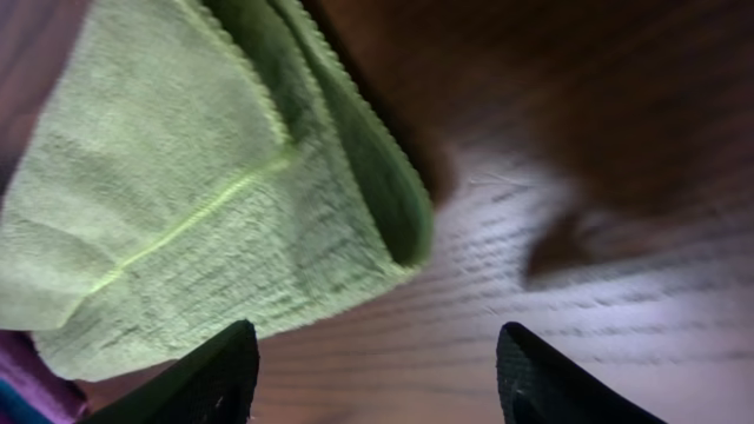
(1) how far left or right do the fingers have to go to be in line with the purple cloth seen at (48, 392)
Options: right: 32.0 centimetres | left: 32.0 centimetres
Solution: left: 32.0 centimetres
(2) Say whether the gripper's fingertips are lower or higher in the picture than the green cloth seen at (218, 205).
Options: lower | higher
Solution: lower
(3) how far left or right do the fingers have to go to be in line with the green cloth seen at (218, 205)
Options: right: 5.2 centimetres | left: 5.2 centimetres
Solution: left: 5.2 centimetres
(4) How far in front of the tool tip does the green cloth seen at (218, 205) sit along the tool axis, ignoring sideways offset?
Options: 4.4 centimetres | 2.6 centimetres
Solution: 4.4 centimetres
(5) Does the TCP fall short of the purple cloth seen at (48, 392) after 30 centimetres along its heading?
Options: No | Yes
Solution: No
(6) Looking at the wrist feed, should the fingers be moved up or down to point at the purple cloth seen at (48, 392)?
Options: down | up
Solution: down
